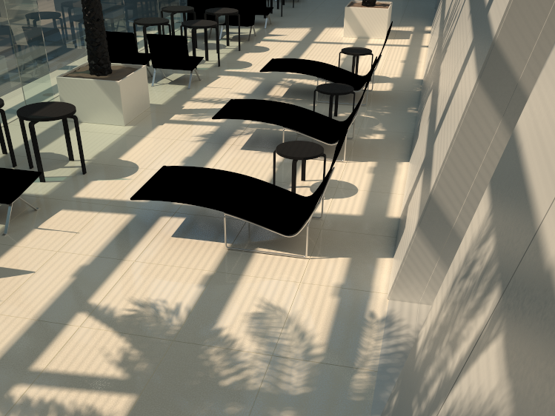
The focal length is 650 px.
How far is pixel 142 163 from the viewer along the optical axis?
8.62m

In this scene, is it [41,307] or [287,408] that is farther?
[41,307]

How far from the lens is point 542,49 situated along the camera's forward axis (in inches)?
183

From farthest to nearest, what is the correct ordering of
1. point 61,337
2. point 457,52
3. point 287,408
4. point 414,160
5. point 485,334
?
1. point 414,160
2. point 457,52
3. point 61,337
4. point 287,408
5. point 485,334

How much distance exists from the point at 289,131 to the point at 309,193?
88.8 inches

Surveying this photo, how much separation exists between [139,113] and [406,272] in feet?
20.4

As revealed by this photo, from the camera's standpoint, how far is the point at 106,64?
10.1 m

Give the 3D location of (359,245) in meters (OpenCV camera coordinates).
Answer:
(0.84, 0.38, 6.63)

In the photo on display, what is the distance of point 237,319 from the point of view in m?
5.39

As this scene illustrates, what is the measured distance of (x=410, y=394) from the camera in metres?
3.11

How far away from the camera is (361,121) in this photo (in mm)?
10285

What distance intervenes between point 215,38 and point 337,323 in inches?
458

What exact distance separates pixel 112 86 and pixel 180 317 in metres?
5.31

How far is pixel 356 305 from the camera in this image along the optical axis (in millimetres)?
5609

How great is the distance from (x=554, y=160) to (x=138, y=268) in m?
4.63

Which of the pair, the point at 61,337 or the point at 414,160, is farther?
the point at 414,160

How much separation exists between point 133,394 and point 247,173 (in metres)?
4.27

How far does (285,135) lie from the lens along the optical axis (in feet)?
31.7

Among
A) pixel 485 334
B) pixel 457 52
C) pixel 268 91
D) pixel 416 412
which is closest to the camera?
pixel 485 334

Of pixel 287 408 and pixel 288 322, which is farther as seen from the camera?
pixel 288 322

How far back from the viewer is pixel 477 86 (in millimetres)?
4828

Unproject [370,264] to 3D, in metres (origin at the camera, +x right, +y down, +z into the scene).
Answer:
(0.91, 0.55, 6.27)

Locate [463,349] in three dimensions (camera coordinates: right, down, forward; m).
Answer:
(0.71, 0.53, 2.40)
